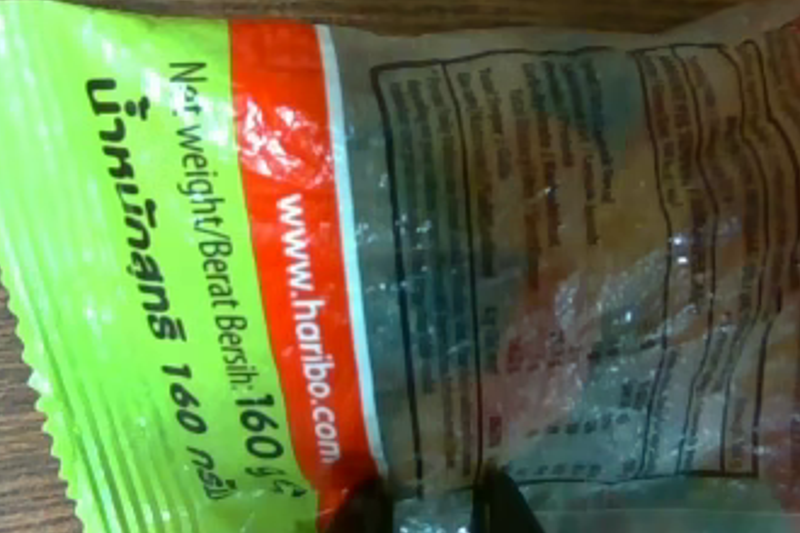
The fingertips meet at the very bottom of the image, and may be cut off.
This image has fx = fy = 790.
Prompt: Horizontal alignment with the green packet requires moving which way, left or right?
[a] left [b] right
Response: b

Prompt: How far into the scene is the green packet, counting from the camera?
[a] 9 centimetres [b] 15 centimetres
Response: a

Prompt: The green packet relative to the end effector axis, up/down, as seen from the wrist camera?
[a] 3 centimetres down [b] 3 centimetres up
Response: b

